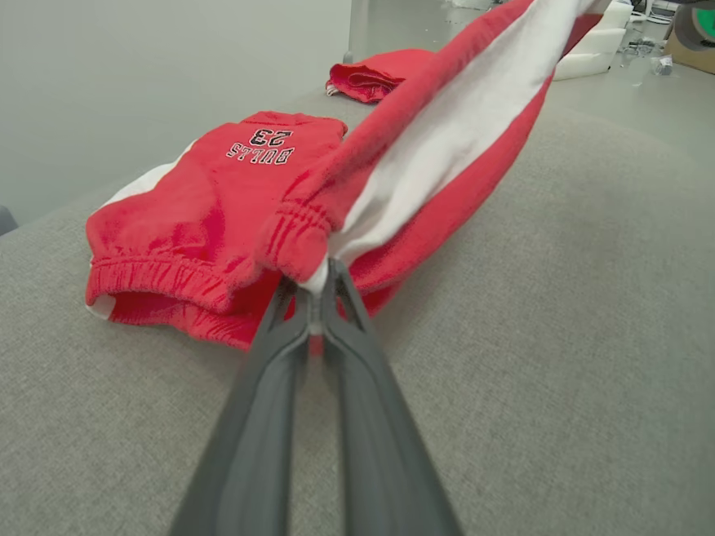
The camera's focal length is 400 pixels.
How far into the scene is the garment at pixel [206, 190], counting from the camera? Use a full sentence.
The distance from the camera to the garment at pixel [206, 190] comes out to 263 mm.
Tell me which of the spot at pixel [412, 325] and the spot at pixel [42, 414] sits nearer to the lens. Use a full sentence.
Between the spot at pixel [42, 414] and the spot at pixel [412, 325], the nearer to the camera turns out to be the spot at pixel [42, 414].
Let me know the depth of the spot at pixel [498, 254]. Use a full sentence.
Looking through the camera, the spot at pixel [498, 254] is about 296 mm away.
How far is the spot at pixel [183, 254] from where the picture was taken? Use a full sentence.
The photo places the spot at pixel [183, 254] at a depth of 190 mm.
the depth at the spot at pixel [660, 168]? Tell me briefly.
The depth of the spot at pixel [660, 168] is 444 mm.
